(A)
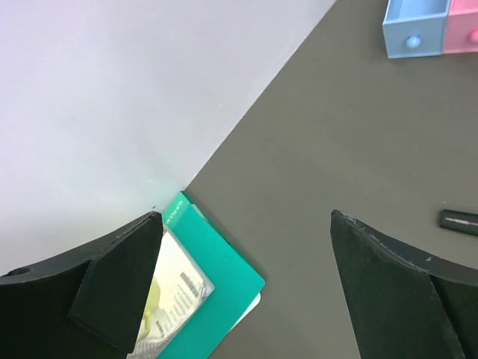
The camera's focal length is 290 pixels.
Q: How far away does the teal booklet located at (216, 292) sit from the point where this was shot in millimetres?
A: 476 millimeters.
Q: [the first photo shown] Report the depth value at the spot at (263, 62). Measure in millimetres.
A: 515 millimeters.
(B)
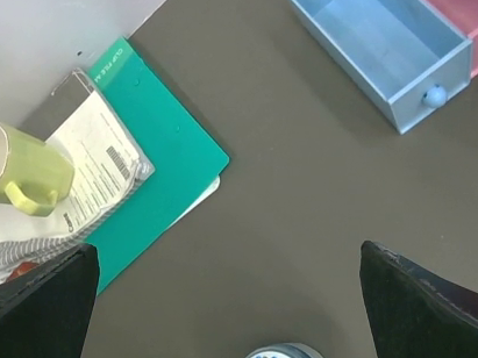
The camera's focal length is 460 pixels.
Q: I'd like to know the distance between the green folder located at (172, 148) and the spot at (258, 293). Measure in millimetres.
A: 186 millimeters.
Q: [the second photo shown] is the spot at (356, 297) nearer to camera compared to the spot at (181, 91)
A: Yes.
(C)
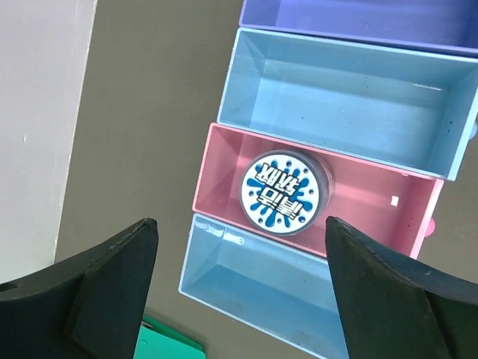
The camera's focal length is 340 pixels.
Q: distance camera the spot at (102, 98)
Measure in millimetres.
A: 396 millimeters.
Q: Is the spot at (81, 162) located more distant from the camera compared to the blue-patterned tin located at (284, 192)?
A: Yes.
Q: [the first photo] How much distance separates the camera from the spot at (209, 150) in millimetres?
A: 556 millimeters.
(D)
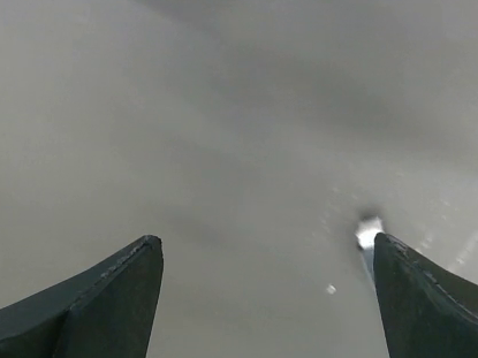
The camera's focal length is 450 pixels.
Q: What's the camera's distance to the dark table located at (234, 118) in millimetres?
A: 202 millimeters.
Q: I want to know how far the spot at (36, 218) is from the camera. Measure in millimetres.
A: 262 millimeters.
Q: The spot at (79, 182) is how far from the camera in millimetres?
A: 243 millimeters.
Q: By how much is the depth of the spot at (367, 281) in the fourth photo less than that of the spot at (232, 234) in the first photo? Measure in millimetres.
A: 292 millimeters.
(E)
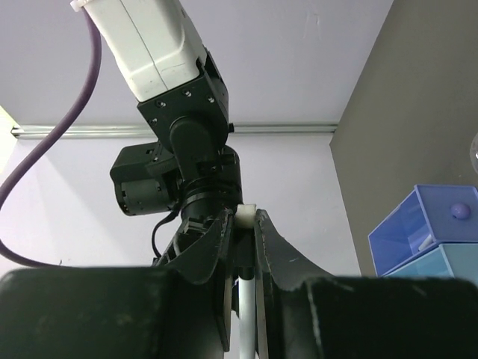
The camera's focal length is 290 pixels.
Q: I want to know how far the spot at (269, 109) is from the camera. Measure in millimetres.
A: 822 millimeters.
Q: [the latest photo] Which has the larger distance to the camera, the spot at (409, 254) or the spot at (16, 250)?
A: The spot at (16, 250).
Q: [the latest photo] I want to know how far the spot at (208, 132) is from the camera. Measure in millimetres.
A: 225 millimeters.
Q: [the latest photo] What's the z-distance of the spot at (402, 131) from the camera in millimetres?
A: 513 millimeters.
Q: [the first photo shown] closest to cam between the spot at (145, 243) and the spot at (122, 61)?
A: The spot at (145, 243).
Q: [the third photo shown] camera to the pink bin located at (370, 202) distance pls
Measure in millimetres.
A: 289 millimeters.
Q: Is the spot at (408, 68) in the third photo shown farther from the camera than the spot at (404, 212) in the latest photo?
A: No.
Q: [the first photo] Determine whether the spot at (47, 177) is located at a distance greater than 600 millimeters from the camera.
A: No.
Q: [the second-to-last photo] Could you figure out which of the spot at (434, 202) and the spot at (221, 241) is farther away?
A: The spot at (221, 241).
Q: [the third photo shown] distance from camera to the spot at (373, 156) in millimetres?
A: 284 millimeters.
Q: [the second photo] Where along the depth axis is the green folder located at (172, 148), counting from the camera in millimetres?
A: 507 millimeters.
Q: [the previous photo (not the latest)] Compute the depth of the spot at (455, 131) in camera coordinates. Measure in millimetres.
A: 173 millimeters.
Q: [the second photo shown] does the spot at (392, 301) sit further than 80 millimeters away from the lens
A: Yes.
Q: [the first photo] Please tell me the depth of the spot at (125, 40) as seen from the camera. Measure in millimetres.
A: 345 millimeters.
